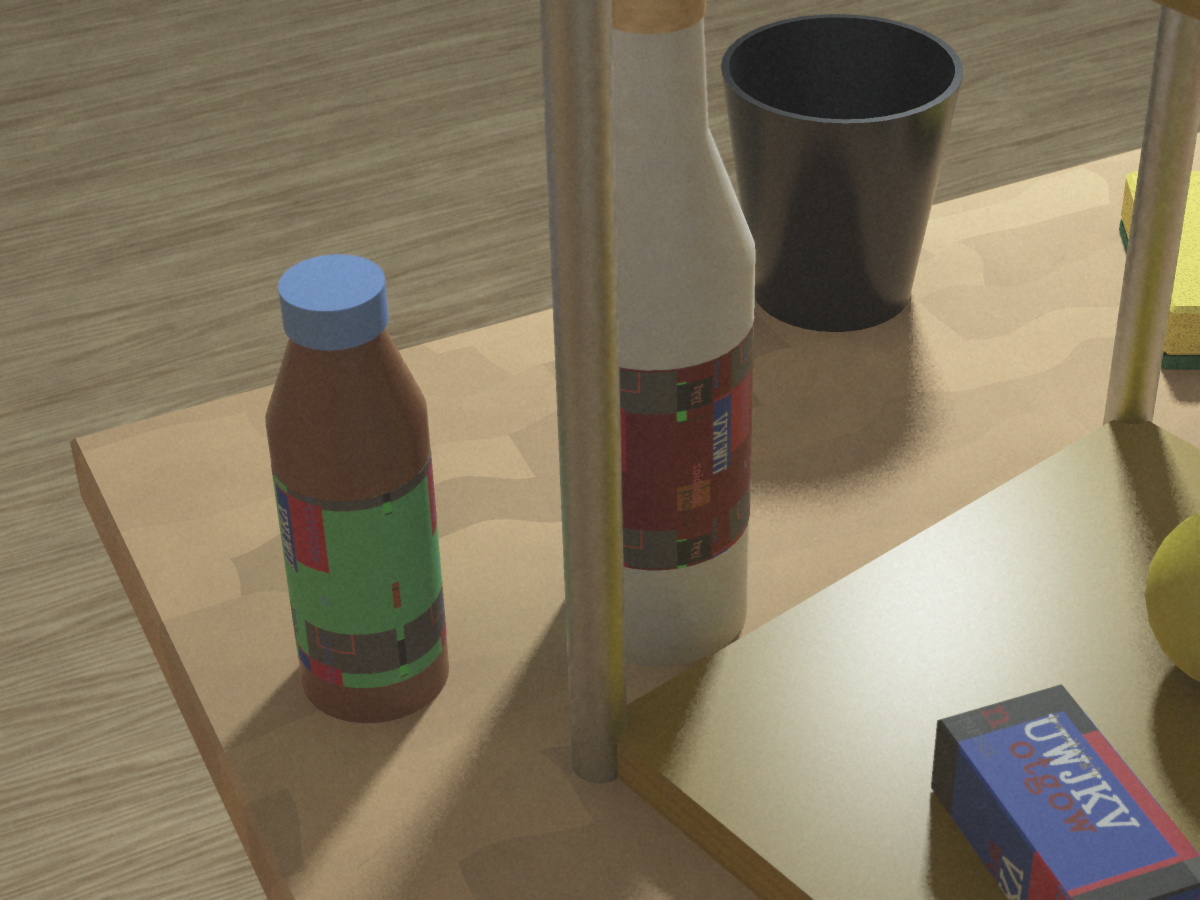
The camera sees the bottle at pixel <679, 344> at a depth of 24.8 inches.
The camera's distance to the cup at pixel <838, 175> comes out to 31.7 inches.
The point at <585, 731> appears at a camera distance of 25.6 inches.
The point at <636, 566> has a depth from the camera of 26.7 inches.
